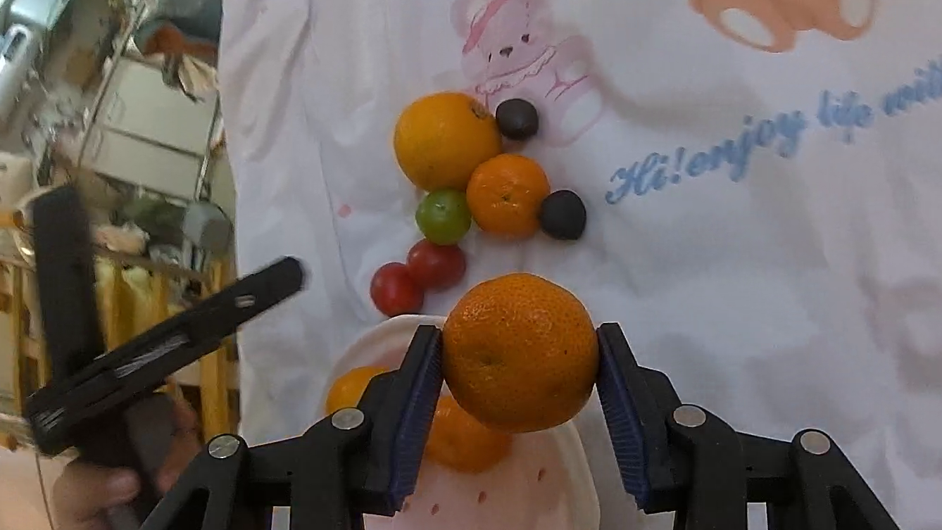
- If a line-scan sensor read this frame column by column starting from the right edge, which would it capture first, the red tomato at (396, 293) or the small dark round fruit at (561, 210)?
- the small dark round fruit
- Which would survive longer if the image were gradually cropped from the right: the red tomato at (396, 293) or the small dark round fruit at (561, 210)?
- the red tomato
